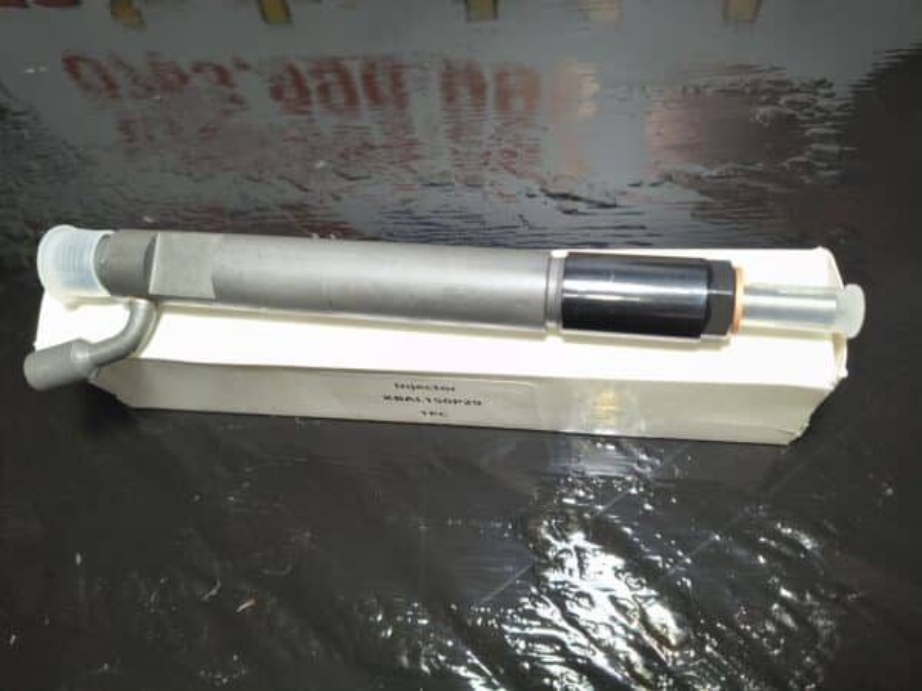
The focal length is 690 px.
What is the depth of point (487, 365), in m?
0.209
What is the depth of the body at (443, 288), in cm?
20.0
